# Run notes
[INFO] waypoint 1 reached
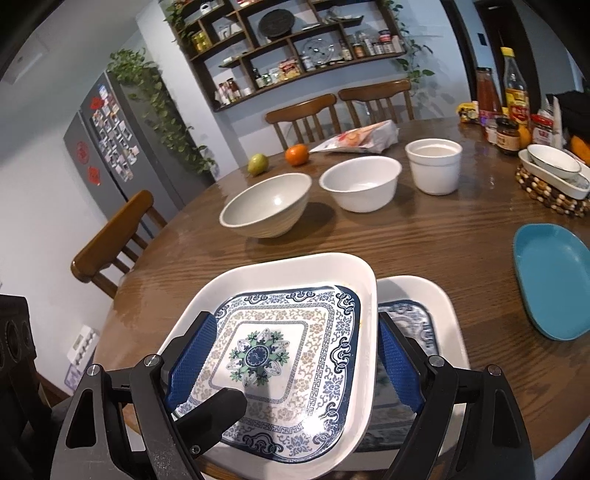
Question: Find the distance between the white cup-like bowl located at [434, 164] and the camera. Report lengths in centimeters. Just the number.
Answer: 22.6

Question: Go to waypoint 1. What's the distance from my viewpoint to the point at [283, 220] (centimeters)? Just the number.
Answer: 27.3

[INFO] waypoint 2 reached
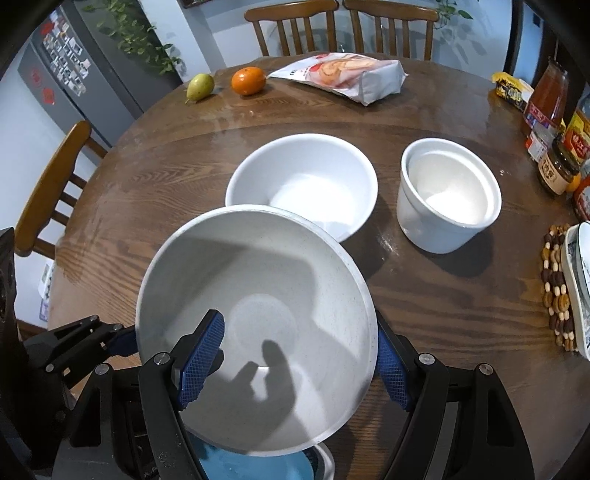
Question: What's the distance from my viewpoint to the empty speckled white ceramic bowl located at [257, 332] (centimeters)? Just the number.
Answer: 15.2

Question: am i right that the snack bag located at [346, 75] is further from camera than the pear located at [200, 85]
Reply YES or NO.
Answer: NO.

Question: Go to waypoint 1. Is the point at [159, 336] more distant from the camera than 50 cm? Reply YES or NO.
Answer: NO.

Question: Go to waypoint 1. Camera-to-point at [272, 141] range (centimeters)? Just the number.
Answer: 144.7

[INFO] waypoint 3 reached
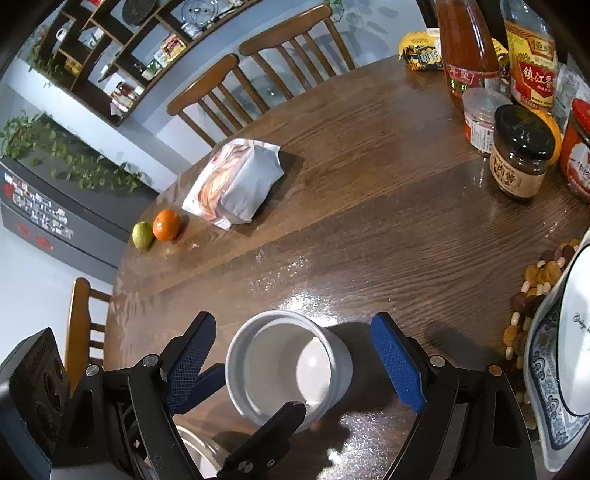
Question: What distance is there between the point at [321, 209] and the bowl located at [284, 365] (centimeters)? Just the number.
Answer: 15.6

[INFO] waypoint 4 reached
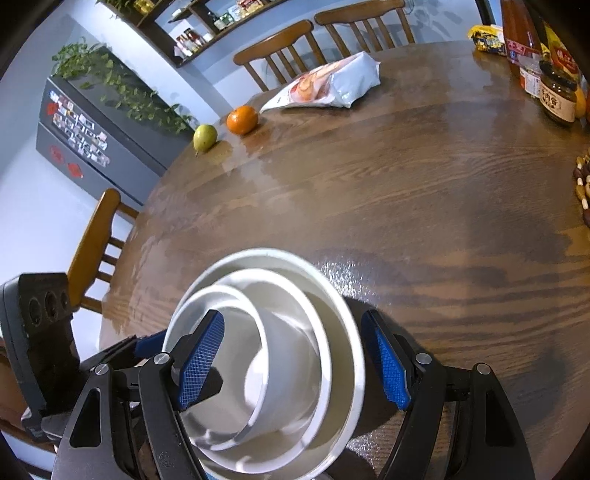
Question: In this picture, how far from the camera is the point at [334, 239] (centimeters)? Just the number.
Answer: 17.6

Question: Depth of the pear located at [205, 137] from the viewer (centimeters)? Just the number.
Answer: 41.6

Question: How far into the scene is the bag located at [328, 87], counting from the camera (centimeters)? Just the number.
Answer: 22.6

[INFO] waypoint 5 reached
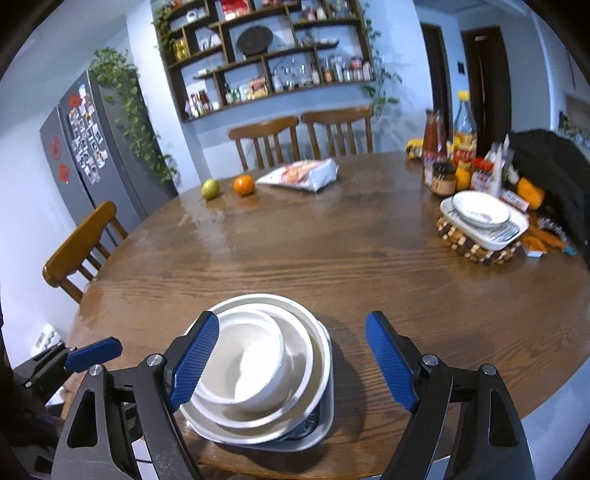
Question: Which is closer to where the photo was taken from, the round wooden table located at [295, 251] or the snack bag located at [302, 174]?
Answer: round wooden table

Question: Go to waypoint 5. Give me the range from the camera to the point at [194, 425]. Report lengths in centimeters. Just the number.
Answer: 12.1

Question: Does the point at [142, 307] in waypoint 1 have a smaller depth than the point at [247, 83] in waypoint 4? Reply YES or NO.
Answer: YES.

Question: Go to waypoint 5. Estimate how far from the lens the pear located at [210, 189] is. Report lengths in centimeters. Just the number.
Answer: 62.4

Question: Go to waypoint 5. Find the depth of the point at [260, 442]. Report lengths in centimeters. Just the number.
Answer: 11.0

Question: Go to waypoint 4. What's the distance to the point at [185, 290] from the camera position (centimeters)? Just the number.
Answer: 24.7

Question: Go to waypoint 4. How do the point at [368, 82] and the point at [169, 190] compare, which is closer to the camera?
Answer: point at [368, 82]

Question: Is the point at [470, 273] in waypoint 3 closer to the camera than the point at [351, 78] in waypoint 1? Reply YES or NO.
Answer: YES.

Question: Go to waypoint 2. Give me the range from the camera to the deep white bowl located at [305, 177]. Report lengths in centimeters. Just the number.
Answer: 20.2

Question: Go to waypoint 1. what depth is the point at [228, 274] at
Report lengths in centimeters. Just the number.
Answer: 18.2

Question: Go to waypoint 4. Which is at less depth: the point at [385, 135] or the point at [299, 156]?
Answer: point at [385, 135]

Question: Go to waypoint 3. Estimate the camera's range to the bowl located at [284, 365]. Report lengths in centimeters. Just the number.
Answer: 17.3

